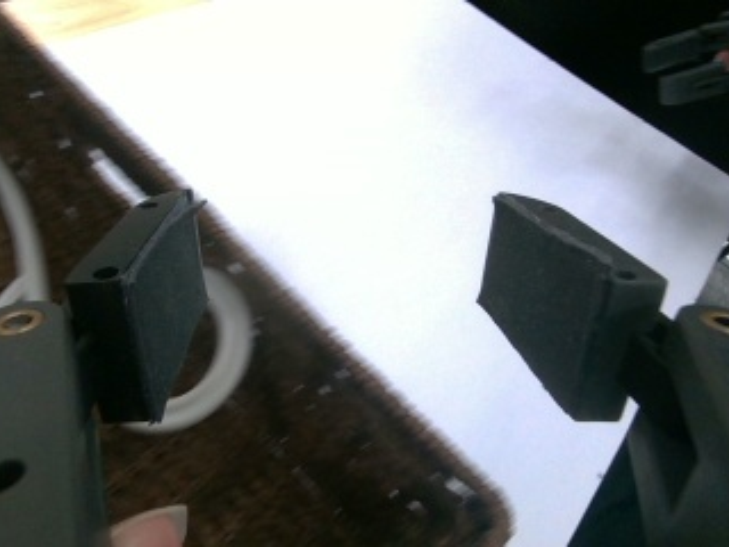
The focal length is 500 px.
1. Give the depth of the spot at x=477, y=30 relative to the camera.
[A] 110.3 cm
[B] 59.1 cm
B
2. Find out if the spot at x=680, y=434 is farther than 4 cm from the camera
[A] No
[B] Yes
B
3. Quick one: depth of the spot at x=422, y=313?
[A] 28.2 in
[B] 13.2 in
B
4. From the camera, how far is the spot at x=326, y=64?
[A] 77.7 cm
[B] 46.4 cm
B
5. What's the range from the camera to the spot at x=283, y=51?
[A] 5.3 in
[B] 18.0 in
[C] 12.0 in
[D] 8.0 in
B
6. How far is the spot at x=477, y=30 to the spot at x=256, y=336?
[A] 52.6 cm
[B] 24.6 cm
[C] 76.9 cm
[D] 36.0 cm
A
